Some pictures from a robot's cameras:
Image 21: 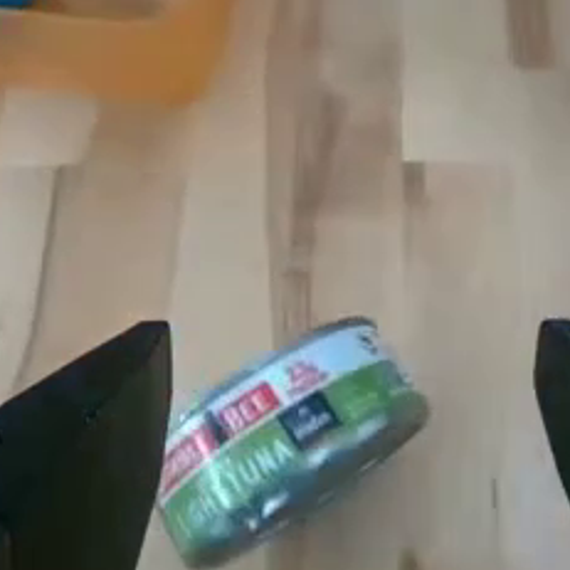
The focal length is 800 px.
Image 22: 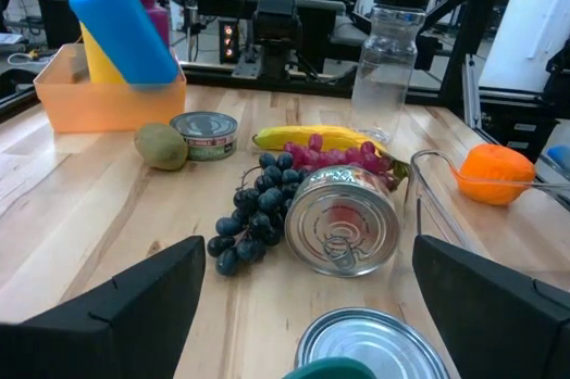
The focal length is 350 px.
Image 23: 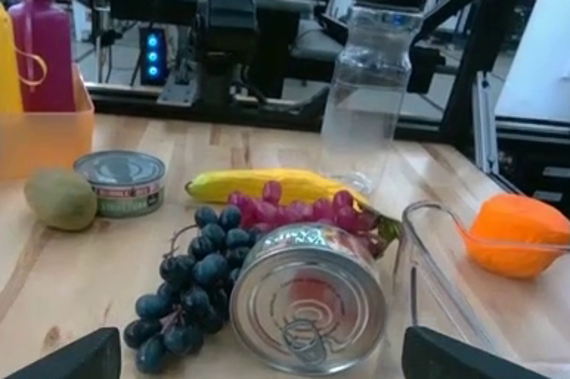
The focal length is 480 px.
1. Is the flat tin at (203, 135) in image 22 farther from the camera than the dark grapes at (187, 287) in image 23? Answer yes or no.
yes
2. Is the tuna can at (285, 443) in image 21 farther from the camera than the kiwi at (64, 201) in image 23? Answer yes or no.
no
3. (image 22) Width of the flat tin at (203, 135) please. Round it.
6 cm
